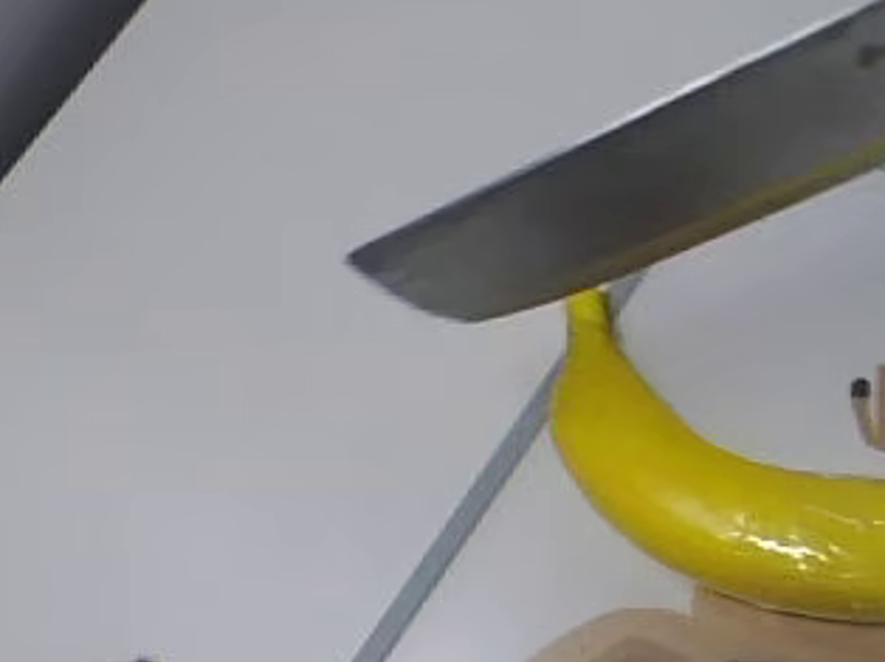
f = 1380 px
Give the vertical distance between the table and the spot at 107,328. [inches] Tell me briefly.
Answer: It's 0.0 in up.
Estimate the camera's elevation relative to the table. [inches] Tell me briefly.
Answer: It's 15.1 in up.
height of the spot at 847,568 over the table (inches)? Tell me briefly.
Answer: It's 1.4 in up.
